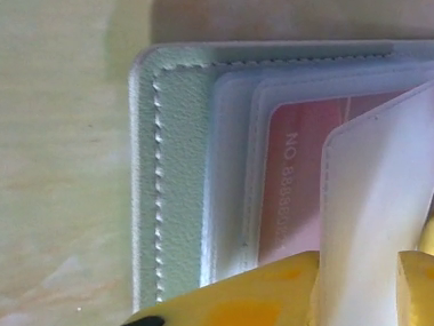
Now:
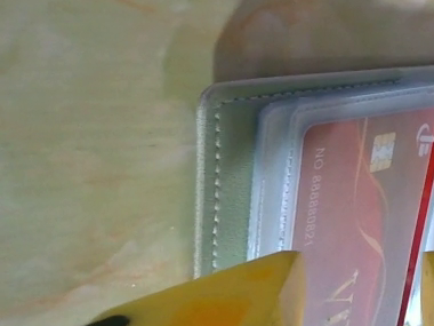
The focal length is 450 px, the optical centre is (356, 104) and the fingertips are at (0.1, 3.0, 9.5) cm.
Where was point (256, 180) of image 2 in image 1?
[210, 170]
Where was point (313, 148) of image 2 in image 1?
[283, 133]
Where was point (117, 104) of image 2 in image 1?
[40, 88]
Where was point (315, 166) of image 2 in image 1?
[286, 155]
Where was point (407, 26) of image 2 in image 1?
out of view
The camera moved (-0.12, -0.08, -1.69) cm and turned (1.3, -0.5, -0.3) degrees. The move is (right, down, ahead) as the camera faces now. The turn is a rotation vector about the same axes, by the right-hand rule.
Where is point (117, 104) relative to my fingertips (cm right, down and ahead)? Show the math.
Match in image 1: (40, 88)
Lens distortion: small
Without the rotation = (40, 88) rotated by (-1.3, 0.5, 0.3) degrees = (46, 97)
Shift in x = 46 - 117 = -71 px
Pixels from centre = 46 - 356 = -310 px
Depth = (focal length · move right - pixels from centre · move ahead) / shift = (450 · (-0.12) - (-310) · (-1.69)) / (-71) = (-54 - 523.9) / (-71) = -577.9 / (-71) = 8.1 cm
Right of the camera = (x - centre x) · depth / focal length = (117 - 356) · 8.1 / 450 = -4.3 cm
Down from the camera = (y - centre y) · depth / focal length = (104 - 104) · 8.1 / 450 = 0.0 cm
From the fingertips = (right, down, depth) - fingertips = (-4.3, 0.0, 8.1) - (0.1, 3.0, 9.5) = (-4.4, -3.0, -1.4) cm
Is that point where the fingertips would close? no
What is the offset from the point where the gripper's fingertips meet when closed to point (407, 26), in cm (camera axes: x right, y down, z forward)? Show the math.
Match in image 1: out of view, so can't triangulate
Depth by eye ≈ 12.8 cm
Right of the camera = (x - centre x) · depth / focal length = (407 - 356) · 12.8 / 450 = 1.5 cm
Down from the camera = (y - centre y) · depth / focal length = (26 - 104) · 12.8 / 450 = -2.2 cm
From the fingertips = (right, down, depth) - fingertips = (1.5, -2.2, 12.8) - (0.1, 3.0, 9.5) = (1.4, -5.2, 3.3) cm
Is that point where the fingertips would close? no
